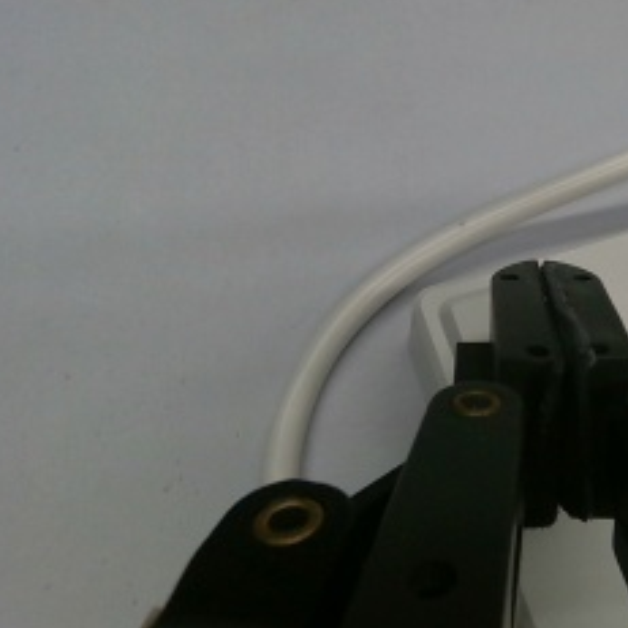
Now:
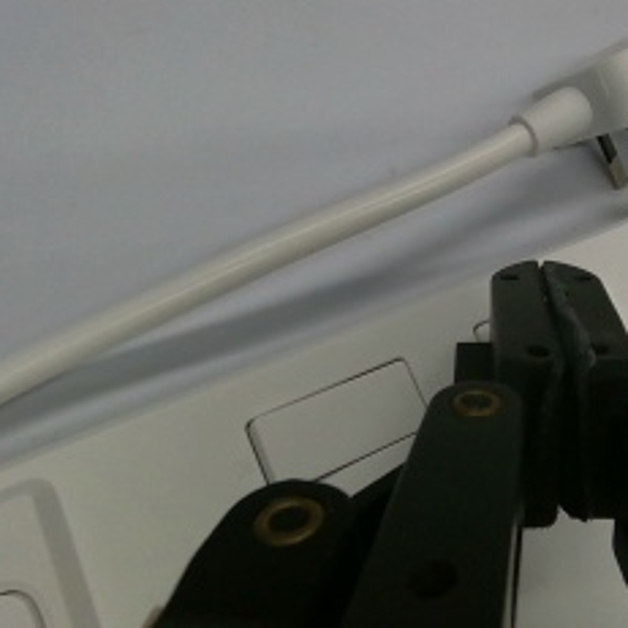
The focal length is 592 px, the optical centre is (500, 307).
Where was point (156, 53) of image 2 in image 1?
[545, 17]
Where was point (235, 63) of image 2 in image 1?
[600, 27]
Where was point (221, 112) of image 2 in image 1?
[594, 60]
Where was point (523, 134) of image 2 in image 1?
out of view
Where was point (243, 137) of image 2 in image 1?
[612, 78]
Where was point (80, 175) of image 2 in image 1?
[503, 97]
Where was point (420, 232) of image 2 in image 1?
out of view
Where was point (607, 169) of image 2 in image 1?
out of view
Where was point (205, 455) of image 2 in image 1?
out of view
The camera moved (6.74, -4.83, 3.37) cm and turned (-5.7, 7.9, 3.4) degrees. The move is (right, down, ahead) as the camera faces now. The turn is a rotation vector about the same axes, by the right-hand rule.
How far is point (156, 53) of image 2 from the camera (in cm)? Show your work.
Same point in image 1: (545, 17)
Lens distortion: small
With the camera's turn undone = (545, 17) rotated by (5.7, -7.9, -3.4) degrees = (443, -60)
Shift in x = 443 - 156 = 287 px
Pixels from centre = 443 - 500 = -57 px
Depth = (focal length · move right - pixels from centre · move ahead) / shift = (592 · 6.74 - (-57) · 3.37) / 287 = (3990.08 - (-192.09)) / 287 = 4182.17 / 287 = 14.6 cm
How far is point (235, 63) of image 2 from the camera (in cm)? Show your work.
Same point in image 1: (600, 27)
Lens distortion: small
With the camera's turn undone = (600, 27) rotated by (5.7, -7.9, -3.4) degrees = (501, -48)
Shift in x = 501 - 235 = 266 px
Pixels from centre = 501 - 500 = 1 px
Depth = (focal length · move right - pixels from centre · move ahead) / shift = (592 · 6.74 - 1 · 3.37) / 266 = (3990.08 - 3.37) / 266 = 3986.71 / 266 = 15.0 cm
